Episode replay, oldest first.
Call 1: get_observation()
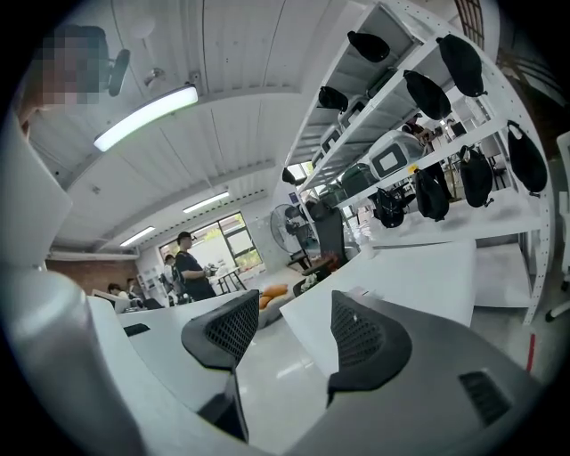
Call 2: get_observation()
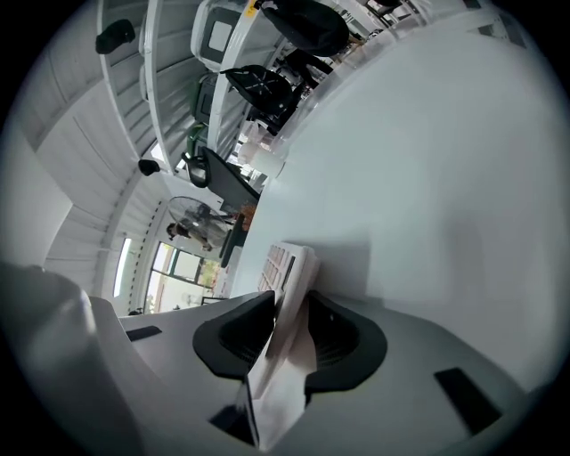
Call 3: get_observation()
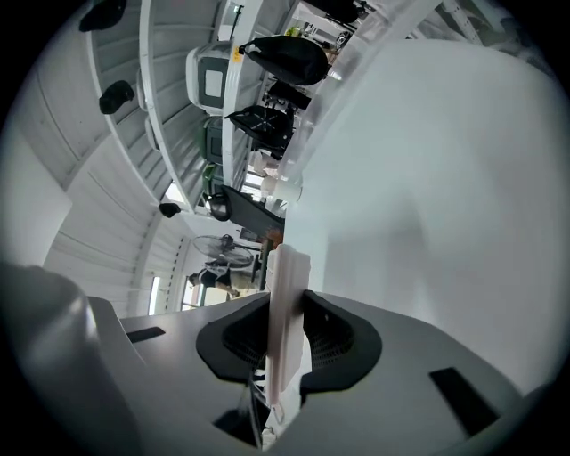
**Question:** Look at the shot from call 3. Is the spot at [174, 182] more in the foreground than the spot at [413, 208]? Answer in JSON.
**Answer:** {"estimate": false}

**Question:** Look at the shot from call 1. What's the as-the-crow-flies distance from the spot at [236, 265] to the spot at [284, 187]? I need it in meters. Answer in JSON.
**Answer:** {"estimate_m": 3.25}

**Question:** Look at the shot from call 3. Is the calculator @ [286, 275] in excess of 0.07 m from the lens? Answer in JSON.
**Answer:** {"estimate": true}

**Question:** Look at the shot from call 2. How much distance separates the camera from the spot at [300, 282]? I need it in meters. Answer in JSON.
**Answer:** {"estimate_m": 0.10}

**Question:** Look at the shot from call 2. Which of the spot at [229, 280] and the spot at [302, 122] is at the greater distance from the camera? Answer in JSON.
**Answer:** {"estimate": "spot at [229, 280]"}

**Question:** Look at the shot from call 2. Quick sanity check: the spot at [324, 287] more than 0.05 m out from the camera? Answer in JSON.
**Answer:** {"estimate": true}

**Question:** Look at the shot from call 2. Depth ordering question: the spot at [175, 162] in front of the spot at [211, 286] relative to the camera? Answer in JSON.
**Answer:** {"estimate": true}

